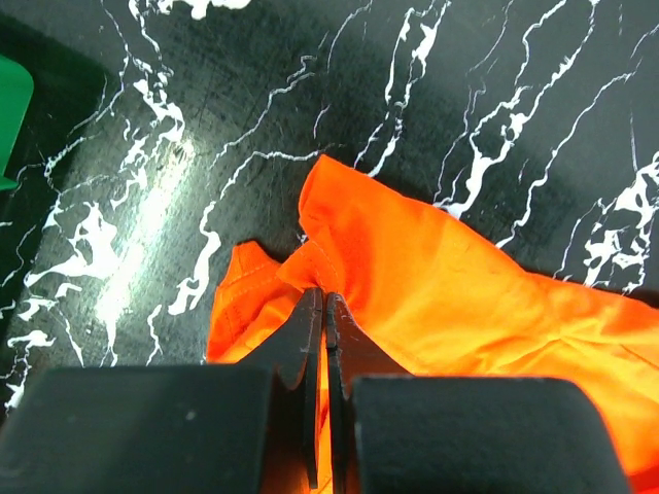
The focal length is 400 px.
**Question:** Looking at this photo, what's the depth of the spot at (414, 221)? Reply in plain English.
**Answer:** Looks like 19.8cm.

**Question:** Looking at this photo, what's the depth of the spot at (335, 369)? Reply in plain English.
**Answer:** Looks like 7.8cm.

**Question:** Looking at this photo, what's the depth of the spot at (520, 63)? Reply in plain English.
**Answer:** Looks like 20.6cm.

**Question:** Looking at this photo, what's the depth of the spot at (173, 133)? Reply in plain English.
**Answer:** Looks like 19.6cm.

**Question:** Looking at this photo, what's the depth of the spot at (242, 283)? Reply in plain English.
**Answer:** Looks like 20.8cm.

